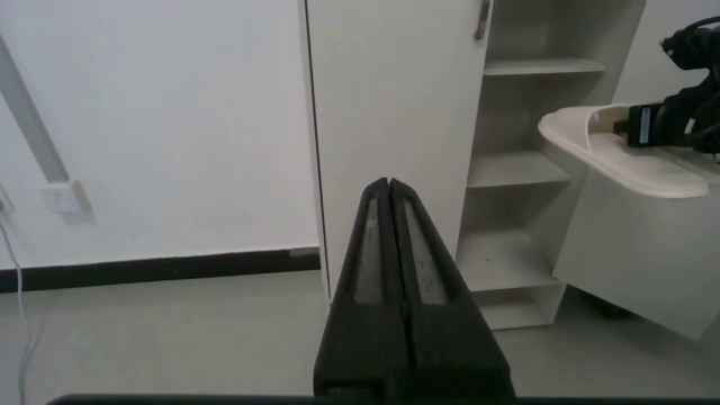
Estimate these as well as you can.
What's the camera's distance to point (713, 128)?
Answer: 28.1 centimetres
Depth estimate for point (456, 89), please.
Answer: 46.0 centimetres
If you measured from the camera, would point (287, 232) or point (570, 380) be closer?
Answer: point (570, 380)
